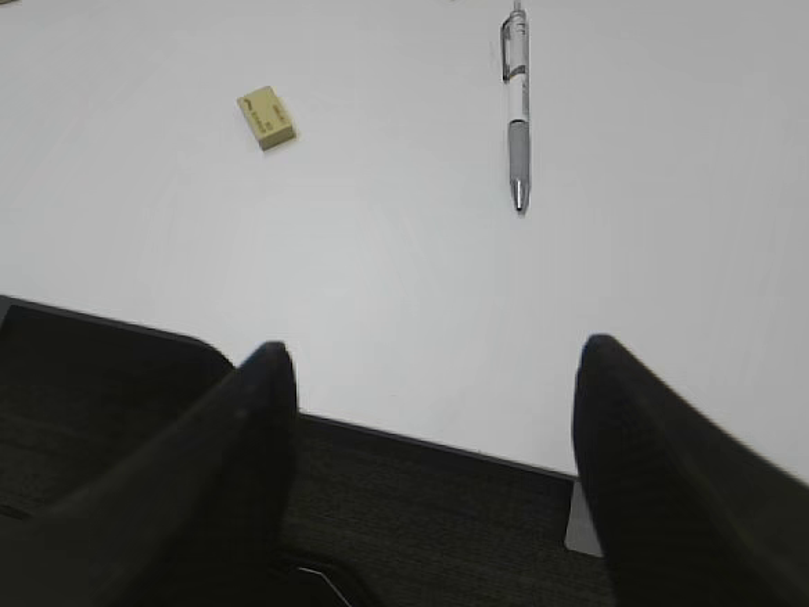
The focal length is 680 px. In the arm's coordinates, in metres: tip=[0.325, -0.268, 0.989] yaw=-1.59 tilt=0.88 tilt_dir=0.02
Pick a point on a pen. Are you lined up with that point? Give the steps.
Pen: pixel (517, 108)
Where the gripper would land if lowered straight down: (462, 553)
Gap right in the picture ~ 0.040 m
Gap up in the picture ~ 0.212 m
Picture right, in the arm's axes = (cos(yaw), sin(yaw)) = (cos(-1.59), sin(-1.59)) = (-0.019, -1.000)
Picture up, in the arm's axes = (-sin(yaw), cos(yaw)) = (1.000, -0.019)
Move = gap right * picture right + gap up * picture up = 0.040 * (-0.019, -1.000) + 0.212 * (1.000, -0.019) = (0.211, -0.044) m
Goal = tip + move = (0.325, -0.268) + (0.211, -0.044) = (0.536, -0.312) m
Distance to move = sqrt(0.211**2 + (-0.044)**2) = 0.216 m
Lined up (within 0.02 m)? 0.216 >= 0.02, so no
